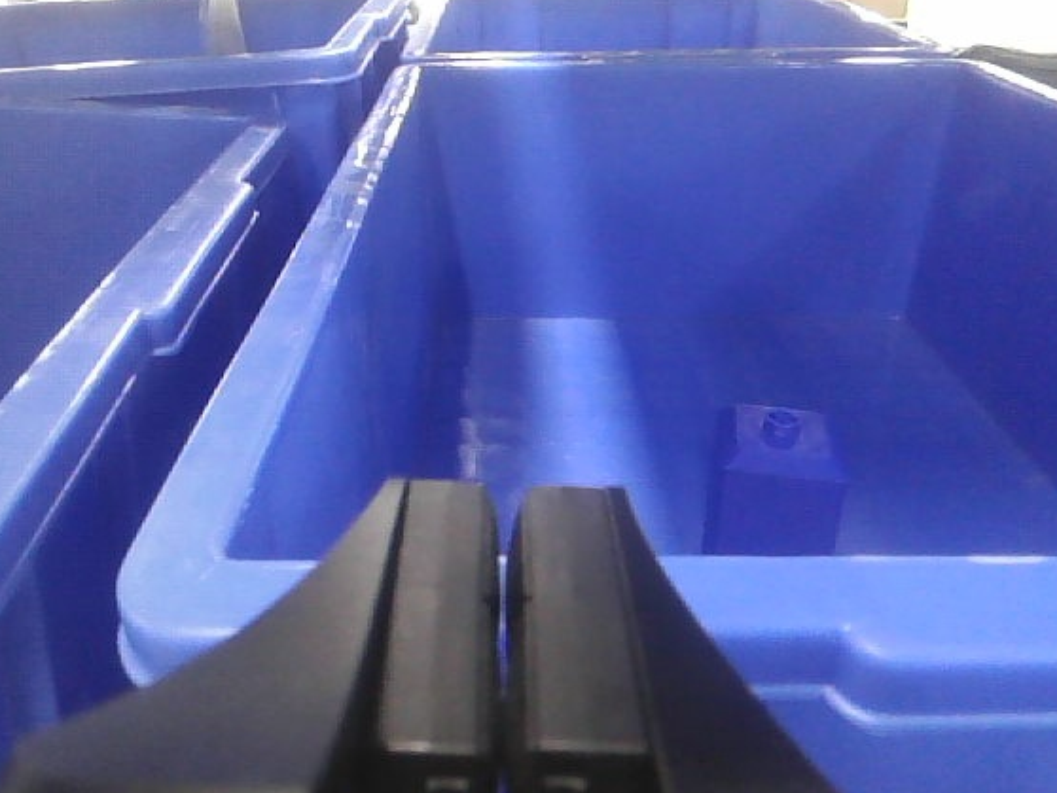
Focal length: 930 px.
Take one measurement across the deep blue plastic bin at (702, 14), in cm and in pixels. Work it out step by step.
Real span ≈ 32.9 cm
Edges: (422, 19), (866, 12)
Span in the image = √((866 - 422)² + (19 - 12)²) = 444 px
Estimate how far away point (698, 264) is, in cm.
59.6
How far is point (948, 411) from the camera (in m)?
0.505
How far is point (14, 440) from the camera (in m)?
0.200
